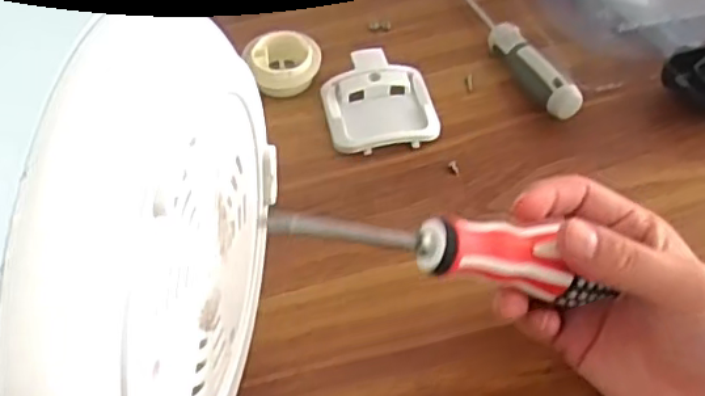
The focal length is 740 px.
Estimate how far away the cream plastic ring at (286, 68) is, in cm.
52.1
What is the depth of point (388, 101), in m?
0.492
